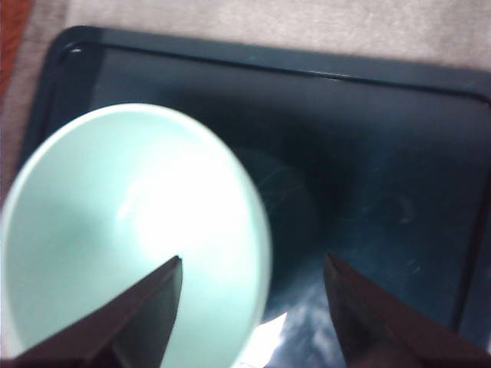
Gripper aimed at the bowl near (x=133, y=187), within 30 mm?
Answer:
no
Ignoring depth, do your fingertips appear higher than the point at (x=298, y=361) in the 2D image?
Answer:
yes
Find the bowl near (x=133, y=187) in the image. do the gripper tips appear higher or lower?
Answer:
lower
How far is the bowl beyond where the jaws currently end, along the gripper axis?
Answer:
~66 mm
